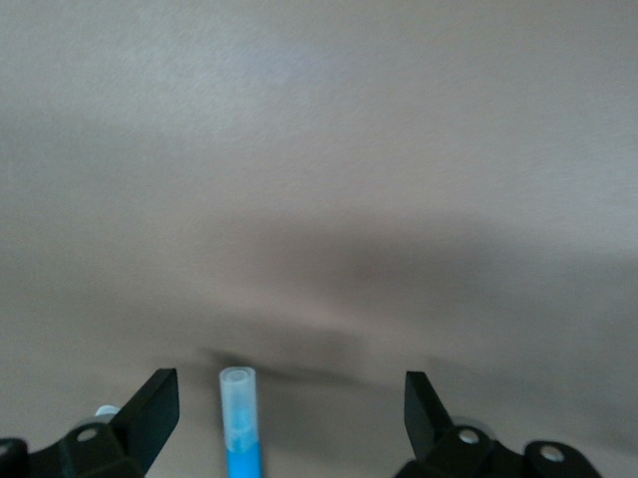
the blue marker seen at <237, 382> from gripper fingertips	1.1 inches
